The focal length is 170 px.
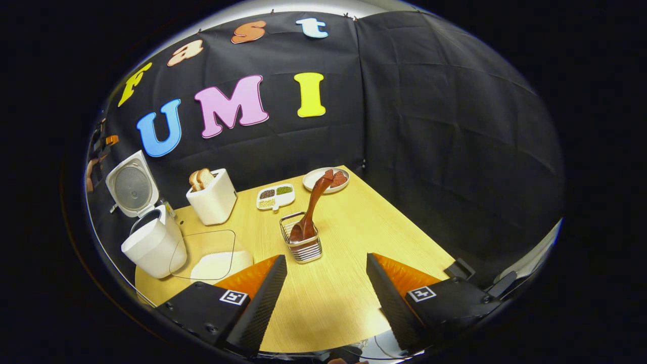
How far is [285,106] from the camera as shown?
71.7 centimetres

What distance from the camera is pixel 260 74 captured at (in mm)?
573

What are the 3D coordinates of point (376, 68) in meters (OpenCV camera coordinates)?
(0.307, -0.771, 0.660)

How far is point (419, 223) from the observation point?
0.777 metres

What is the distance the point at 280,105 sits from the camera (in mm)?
705

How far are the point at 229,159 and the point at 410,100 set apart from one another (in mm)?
973

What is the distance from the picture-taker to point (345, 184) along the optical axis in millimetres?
627

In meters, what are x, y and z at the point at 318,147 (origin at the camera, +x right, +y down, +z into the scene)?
(-0.031, -0.246, 0.891)

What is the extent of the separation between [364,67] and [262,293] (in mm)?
1148

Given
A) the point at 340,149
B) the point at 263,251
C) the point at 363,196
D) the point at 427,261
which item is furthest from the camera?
the point at 340,149

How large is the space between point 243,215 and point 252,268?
0.505 meters

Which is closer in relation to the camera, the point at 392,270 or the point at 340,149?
the point at 392,270

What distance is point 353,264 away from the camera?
331 mm

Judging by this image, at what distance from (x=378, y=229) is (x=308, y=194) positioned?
0.320 m

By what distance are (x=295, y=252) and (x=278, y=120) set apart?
701 millimetres

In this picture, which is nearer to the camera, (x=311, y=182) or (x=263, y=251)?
(x=263, y=251)

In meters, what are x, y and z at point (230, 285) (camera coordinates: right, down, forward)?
(-0.065, 0.079, 0.078)

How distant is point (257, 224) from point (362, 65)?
1.121m

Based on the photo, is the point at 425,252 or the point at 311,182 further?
the point at 311,182

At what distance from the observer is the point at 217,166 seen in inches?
28.41

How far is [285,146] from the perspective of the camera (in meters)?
0.819

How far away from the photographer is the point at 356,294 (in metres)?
0.256

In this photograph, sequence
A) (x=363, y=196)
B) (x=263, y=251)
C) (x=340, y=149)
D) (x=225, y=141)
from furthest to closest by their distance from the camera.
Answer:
(x=340, y=149), (x=225, y=141), (x=363, y=196), (x=263, y=251)
